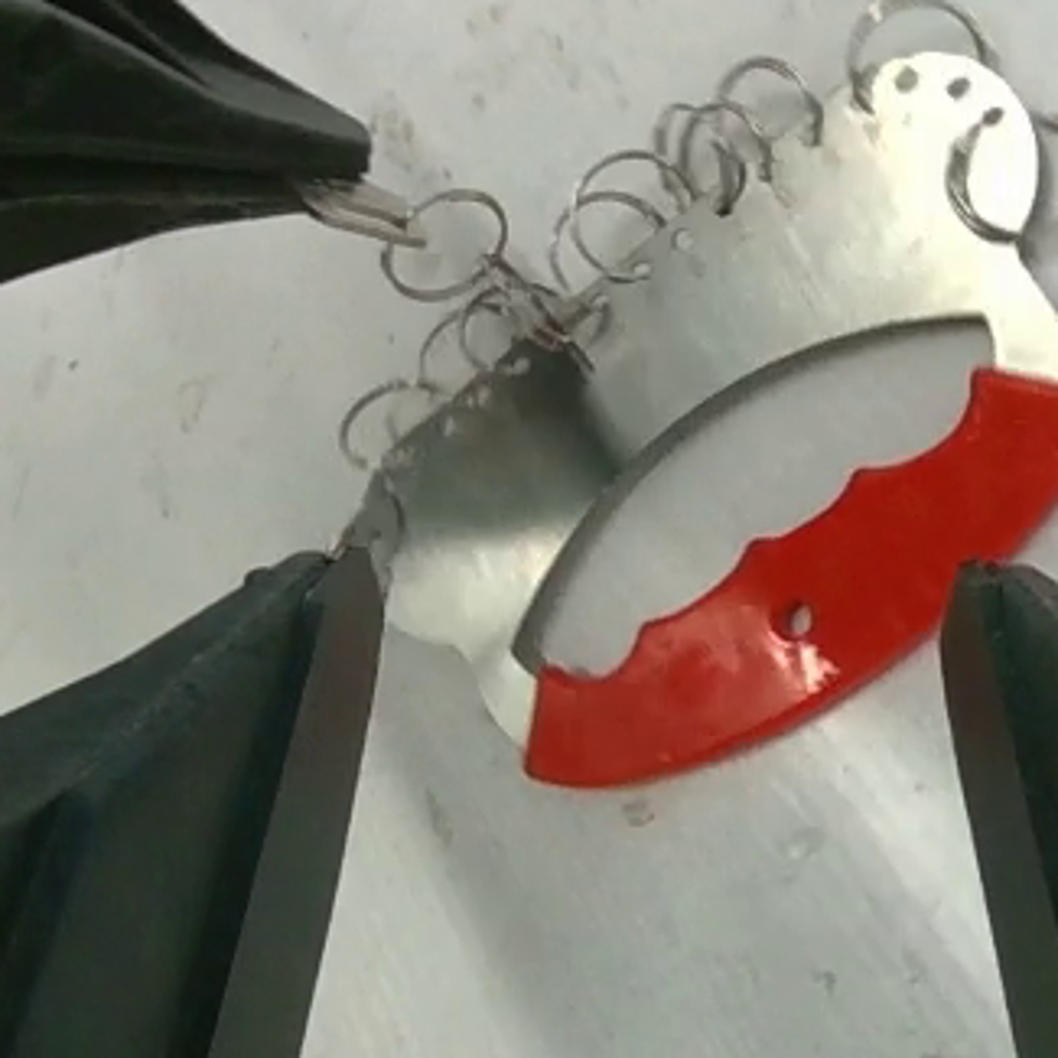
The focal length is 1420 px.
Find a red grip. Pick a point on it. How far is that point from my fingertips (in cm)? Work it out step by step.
Where the fingertips would meet: at (654, 594), depth ≈ 14.9 cm
Red grip: at (717, 682), depth ≈ 24.1 cm
Ahead = object depth − fingertip depth = 24.1 − 14.9 = 9.2 cm
Right of the fingertips ≈ 0.9 cm
Down from the fingertips ≈ 2.6 cm
Total distance = √(ahead² + right² + down²) = √(9.2² + 0.9² + 2.6²) = 9.6 cm
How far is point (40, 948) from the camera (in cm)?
7.4
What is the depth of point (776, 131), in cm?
26.1
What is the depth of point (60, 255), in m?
0.199
